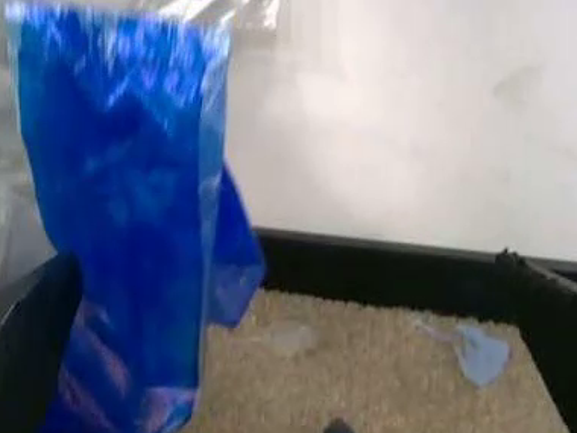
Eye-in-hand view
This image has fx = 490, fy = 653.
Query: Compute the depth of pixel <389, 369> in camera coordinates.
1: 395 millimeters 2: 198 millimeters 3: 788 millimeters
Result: 1: 395 millimeters
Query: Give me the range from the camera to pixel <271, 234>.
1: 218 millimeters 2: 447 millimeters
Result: 2: 447 millimeters
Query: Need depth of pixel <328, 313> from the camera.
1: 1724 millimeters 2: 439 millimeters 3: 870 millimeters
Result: 2: 439 millimeters
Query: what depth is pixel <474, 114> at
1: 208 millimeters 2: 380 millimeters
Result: 2: 380 millimeters
